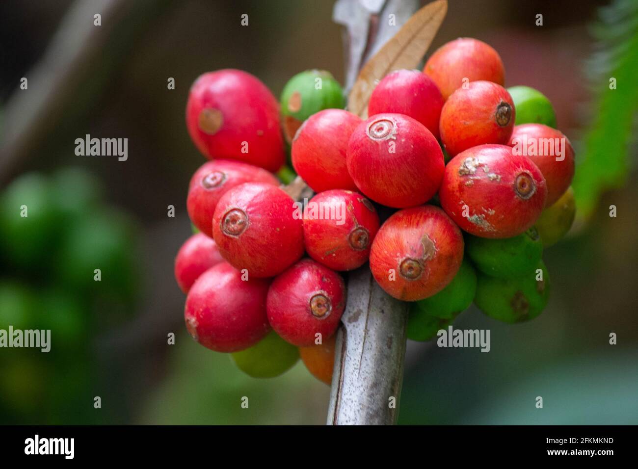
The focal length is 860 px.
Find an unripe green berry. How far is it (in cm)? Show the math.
Location: (505, 254)
Edges: (469, 256), (542, 251)
Apparent size = sqrt((542 - 469)^2 + (256 - 251)^2) = 73 px
Physical size: about 1.1 cm
Distance = focal length * physical size / apparent size = 860 * 1.1 / 73 = 13.0 cm
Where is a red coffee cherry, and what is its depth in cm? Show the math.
Location: (492, 192)
Edges: (442, 182), (544, 202)
Apparent size = sqrt((544 - 442)^2 + (202 - 182)^2) = 104 px
Physical size: about 1.5 cm
Distance = focal length * physical size / apparent size = 860 * 1.5 / 104 = 12.4 cm
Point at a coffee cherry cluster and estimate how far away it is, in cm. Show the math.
Location: (363, 175)
Edges: (178, 255), (571, 153)
Apparent size = sqrt((571 - 178)^2 + (255 - 153)^2) = 406 px
Physical size: about 6.1 cm
Distance = focal length * physical size / apparent size = 860 * 6.1 / 406 = 12.9 cm
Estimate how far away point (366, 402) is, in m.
0.123
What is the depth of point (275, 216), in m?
0.126
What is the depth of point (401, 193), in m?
0.124
